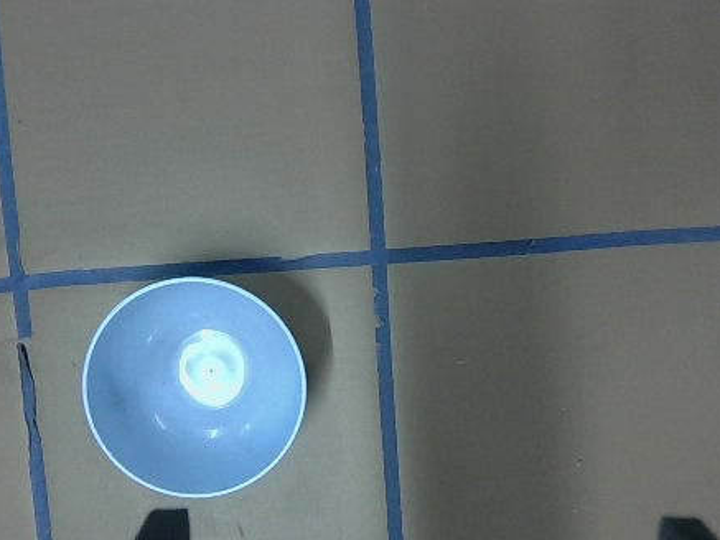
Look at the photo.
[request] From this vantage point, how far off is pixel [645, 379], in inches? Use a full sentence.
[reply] The z-distance from the camera to pixel [645, 379] is 20.1 in.
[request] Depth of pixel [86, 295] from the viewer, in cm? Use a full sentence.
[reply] Pixel [86, 295] has a depth from the camera of 51.2 cm.
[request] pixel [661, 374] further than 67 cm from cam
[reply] No.
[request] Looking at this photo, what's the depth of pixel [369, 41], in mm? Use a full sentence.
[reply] Pixel [369, 41] appears at a camera distance of 493 mm.
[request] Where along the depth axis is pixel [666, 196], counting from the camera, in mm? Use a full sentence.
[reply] In camera coordinates, pixel [666, 196] has a depth of 499 mm.
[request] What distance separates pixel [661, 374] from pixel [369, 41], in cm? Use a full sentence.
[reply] The distance from pixel [661, 374] to pixel [369, 41] is 29.0 cm.
